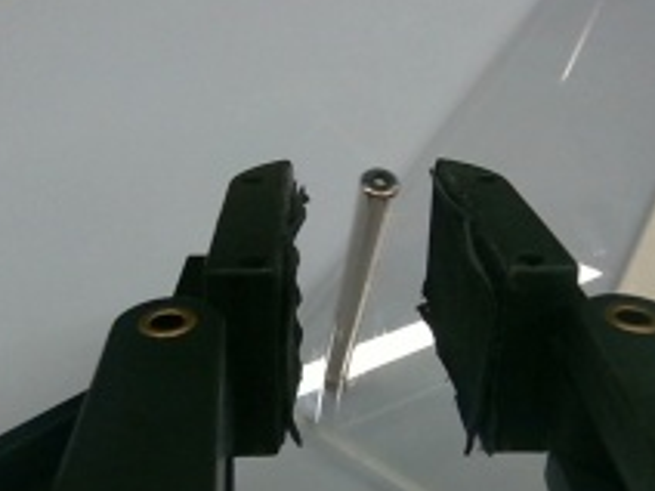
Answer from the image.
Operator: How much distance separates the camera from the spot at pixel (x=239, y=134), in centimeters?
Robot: 20.3 cm.
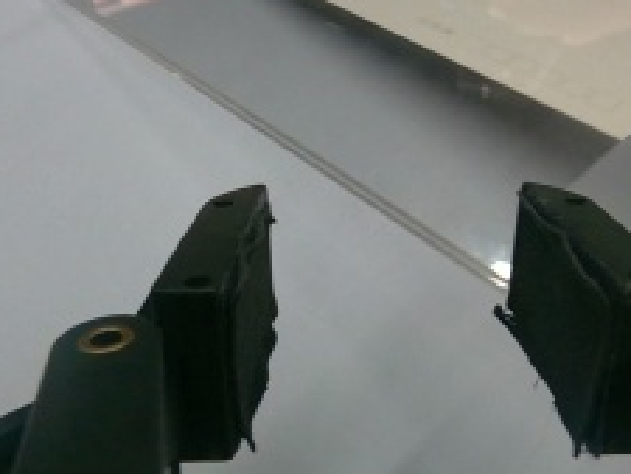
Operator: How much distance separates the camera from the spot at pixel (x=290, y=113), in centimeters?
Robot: 22.4 cm.
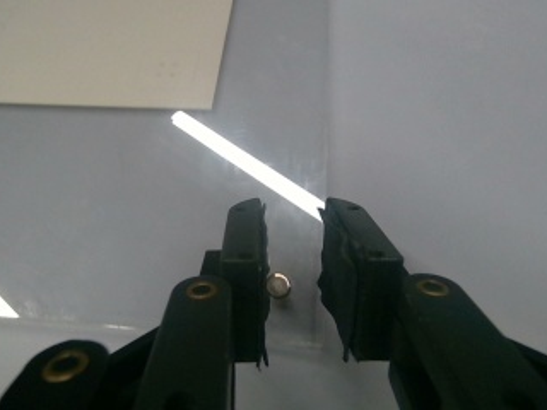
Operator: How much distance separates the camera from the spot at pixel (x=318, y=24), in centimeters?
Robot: 18.0 cm.
